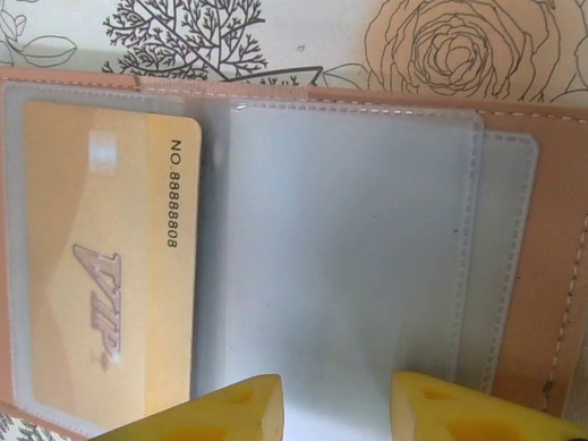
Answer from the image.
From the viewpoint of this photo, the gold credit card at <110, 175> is 10.9cm away.
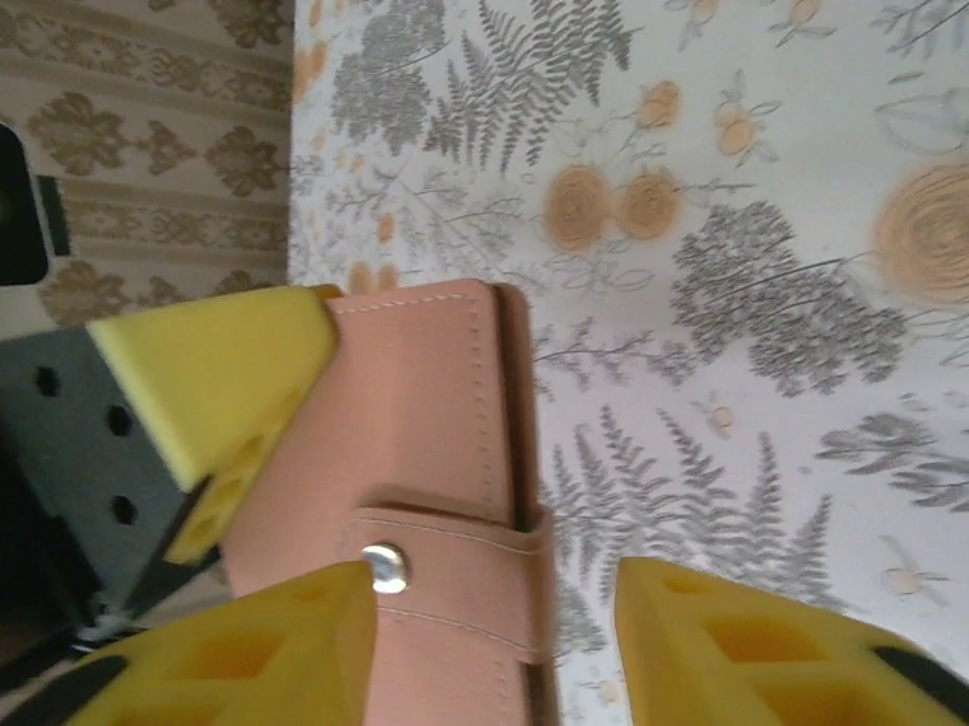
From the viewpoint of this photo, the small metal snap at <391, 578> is 11.0cm away.
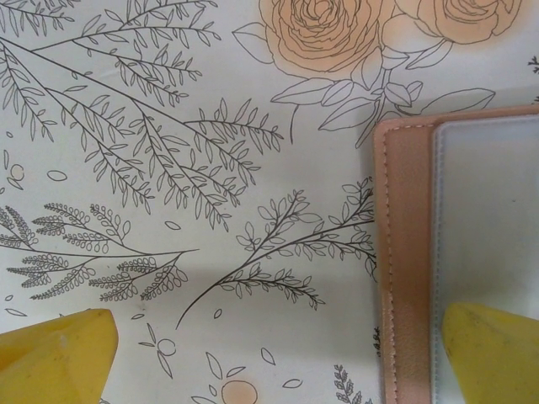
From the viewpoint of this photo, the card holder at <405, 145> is 9.2cm away.
